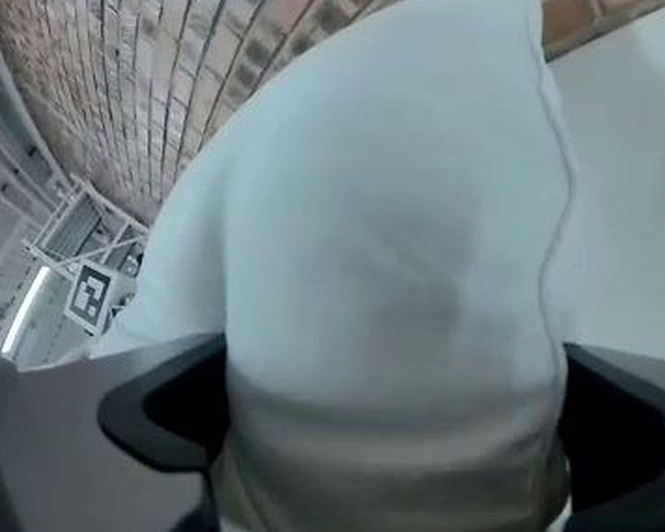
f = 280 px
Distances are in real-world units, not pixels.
Measured point to point, the point at x=200, y=19 and the point at x=169, y=124 are 0.41 metres apart.
The estimated depth of the point at x=630, y=331 from the camera is 0.17 metres.
Of the point at x=200, y=19 and the point at x=296, y=4, the one farther from the camera is the point at x=200, y=19.
Ranking the point at x=183, y=92 and the point at x=318, y=14 by depth, the farther comes out as the point at x=183, y=92.
The scene depth at the point at x=169, y=124 is 0.71 metres.
The z-distance from the camera to the point at x=260, y=27 is 0.35 metres.
The actual distance between the point at x=318, y=14 and the point at x=260, y=27 is close to 0.11 metres.
